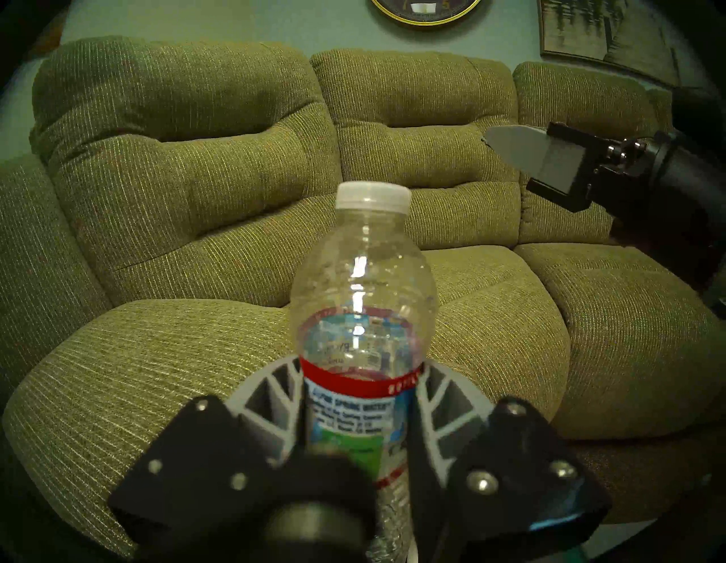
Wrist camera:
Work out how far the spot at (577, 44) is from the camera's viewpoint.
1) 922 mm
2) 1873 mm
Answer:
1
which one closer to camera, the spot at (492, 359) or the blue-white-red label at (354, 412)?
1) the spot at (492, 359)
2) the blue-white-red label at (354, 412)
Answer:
2
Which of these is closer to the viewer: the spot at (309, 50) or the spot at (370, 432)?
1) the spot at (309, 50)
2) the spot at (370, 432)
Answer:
2
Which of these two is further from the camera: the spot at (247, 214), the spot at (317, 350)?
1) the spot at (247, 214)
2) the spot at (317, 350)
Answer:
1
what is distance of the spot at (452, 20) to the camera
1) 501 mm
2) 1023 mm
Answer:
2
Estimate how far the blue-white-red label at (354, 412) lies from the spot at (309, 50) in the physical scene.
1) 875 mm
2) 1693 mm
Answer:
2
